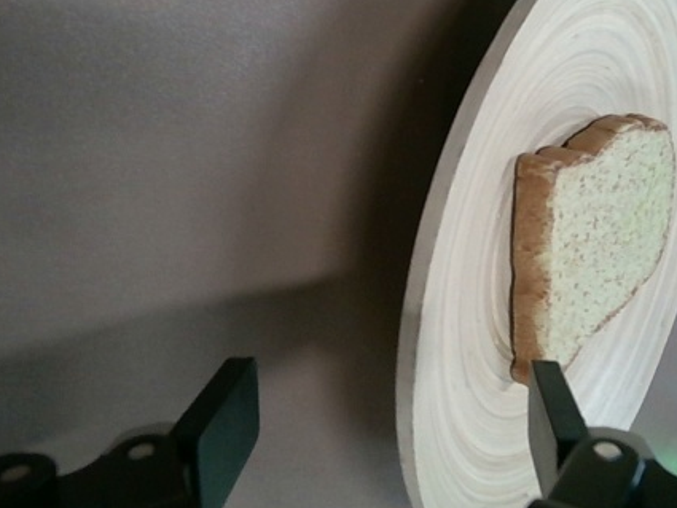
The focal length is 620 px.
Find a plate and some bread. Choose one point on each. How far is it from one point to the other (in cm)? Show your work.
Plate: at (607, 34), depth ≈ 29.1 cm
Bread: at (593, 199), depth ≈ 29.6 cm
Offset across the image ≈ 7.9 cm
Depth offset = 29.6 - 29.1 = 0.5 cm
Straight-line distance = sqrt(offset across the image^2 + depth offset^2) = sqrt(7.9^2 + 0.5^2) = 7.9 cm
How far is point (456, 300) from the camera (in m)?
0.235
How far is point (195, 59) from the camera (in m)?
0.160
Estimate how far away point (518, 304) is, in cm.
28.4
